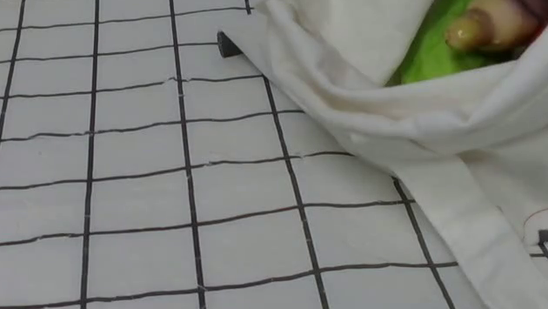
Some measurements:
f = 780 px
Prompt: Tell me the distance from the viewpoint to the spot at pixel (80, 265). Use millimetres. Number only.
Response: 318

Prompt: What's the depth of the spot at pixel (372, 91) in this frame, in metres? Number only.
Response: 0.310

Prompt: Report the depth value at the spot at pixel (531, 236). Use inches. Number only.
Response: 12.9

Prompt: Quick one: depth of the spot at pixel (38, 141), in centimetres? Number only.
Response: 38.4

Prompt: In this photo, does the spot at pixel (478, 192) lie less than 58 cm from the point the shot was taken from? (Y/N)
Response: Y

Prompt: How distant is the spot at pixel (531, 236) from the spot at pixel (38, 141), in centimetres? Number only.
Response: 23.2

